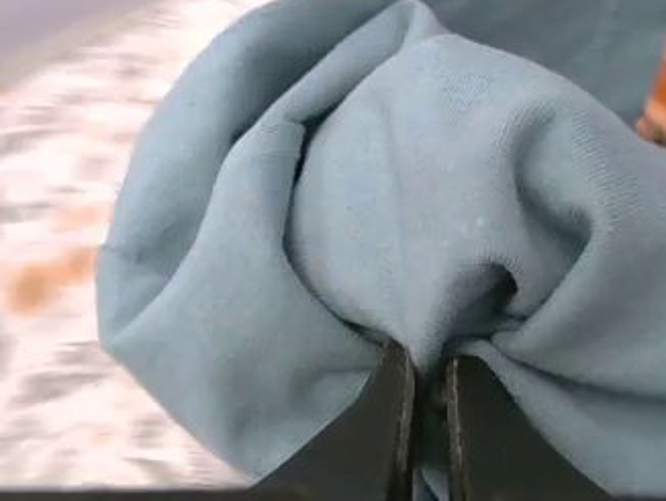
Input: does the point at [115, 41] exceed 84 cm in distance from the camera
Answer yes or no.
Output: no
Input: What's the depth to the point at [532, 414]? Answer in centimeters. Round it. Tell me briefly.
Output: It's 12 cm away.
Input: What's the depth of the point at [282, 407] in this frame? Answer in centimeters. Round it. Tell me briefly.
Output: Roughly 14 cm from the viewpoint.
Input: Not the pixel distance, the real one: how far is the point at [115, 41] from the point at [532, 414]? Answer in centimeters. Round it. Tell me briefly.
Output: Straight line: 61 cm.
